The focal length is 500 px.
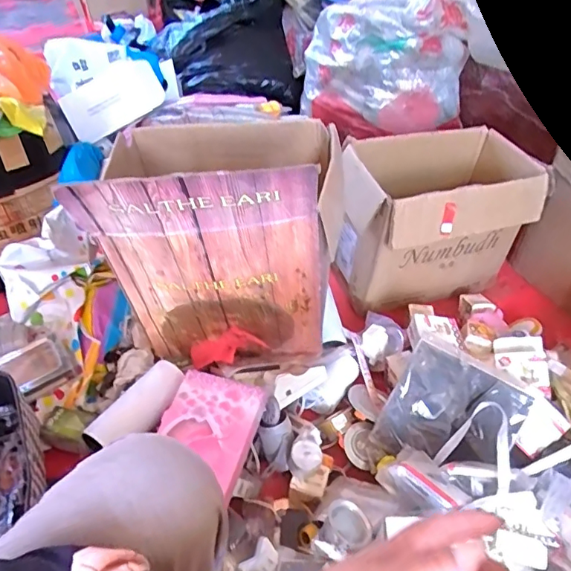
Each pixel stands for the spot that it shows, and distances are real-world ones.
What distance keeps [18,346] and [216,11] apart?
1070mm

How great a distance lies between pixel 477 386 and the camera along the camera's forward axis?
0.795 meters

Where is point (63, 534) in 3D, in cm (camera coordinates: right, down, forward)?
(-14.6, 16.4, 33.0)

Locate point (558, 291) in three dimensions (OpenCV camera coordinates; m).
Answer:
(0.637, 0.015, 1.172)

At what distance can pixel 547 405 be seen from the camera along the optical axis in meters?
0.768

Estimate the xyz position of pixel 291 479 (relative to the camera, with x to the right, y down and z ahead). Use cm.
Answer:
(0.9, 32.1, 83.2)

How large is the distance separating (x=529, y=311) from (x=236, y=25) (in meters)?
1.117

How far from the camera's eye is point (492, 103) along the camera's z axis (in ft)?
4.879

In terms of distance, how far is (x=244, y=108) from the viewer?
3.828 feet

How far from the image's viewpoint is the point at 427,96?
1264 mm

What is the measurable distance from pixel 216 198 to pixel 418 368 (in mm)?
447

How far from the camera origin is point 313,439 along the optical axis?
816 mm

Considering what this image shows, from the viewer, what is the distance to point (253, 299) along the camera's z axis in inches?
30.52

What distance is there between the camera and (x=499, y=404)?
0.778 metres

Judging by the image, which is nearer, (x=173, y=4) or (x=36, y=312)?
(x=36, y=312)

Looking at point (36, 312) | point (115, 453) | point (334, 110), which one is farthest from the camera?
point (334, 110)

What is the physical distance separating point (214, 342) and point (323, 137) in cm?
38.4

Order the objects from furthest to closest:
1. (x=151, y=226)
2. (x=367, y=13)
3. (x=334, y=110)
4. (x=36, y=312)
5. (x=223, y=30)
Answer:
(x=223, y=30)
(x=334, y=110)
(x=367, y=13)
(x=36, y=312)
(x=151, y=226)

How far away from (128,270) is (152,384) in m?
0.248

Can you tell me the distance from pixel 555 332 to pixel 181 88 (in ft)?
3.826

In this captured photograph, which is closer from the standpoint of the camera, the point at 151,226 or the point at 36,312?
the point at 151,226

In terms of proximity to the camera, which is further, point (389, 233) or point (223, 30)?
point (223, 30)

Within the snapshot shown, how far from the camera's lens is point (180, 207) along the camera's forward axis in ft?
1.987
